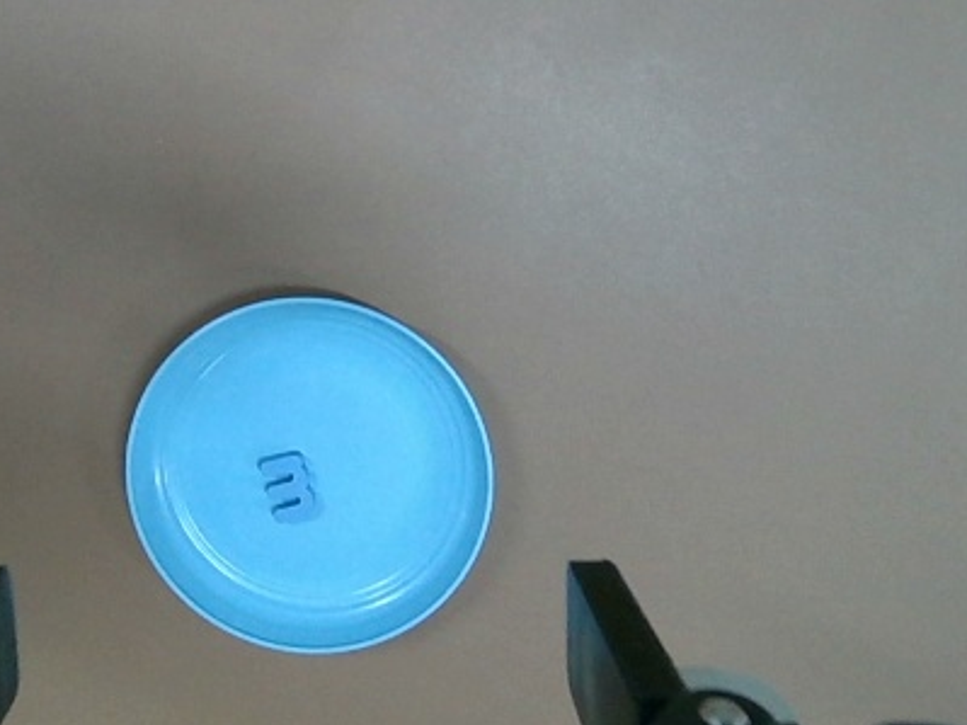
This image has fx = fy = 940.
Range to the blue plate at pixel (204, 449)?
517 millimeters
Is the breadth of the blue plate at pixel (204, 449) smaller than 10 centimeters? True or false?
False
